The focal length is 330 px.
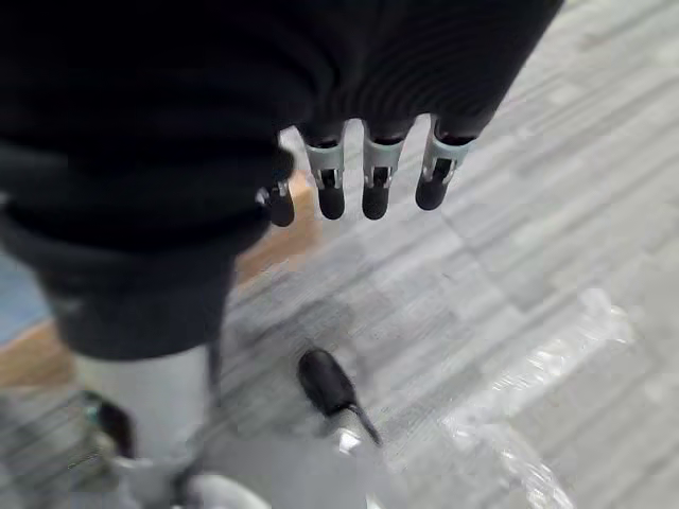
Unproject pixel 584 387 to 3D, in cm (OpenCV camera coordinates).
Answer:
(40.7, 18.4, 52.5)

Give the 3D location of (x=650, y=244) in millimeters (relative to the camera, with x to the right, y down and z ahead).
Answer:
(584, -45, 596)

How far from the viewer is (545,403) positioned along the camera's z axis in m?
0.521

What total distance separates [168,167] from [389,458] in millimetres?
554

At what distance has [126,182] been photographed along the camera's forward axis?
7.1 cm

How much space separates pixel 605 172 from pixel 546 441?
507mm

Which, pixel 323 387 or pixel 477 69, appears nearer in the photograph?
pixel 477 69

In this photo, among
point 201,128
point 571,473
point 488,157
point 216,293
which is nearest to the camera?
point 201,128

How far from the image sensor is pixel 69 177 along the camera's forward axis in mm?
69

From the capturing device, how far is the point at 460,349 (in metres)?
0.557

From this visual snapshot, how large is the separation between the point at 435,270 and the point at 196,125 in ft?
1.910

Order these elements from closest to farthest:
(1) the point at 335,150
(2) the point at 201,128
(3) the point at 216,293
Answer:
(2) the point at 201,128
(3) the point at 216,293
(1) the point at 335,150

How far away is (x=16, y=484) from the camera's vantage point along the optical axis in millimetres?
497

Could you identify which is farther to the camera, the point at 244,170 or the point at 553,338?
the point at 553,338

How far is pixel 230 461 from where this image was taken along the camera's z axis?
22.8 centimetres

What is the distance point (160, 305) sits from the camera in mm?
95

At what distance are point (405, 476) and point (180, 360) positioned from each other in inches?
19.96

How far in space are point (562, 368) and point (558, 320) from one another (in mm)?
77

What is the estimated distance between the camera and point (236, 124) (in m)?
0.064

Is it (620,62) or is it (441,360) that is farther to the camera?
(620,62)

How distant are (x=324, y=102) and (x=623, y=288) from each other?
714 mm

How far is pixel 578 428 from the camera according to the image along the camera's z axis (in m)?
0.508

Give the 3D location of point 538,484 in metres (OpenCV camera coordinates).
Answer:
(0.314, 0.312, 0.489)
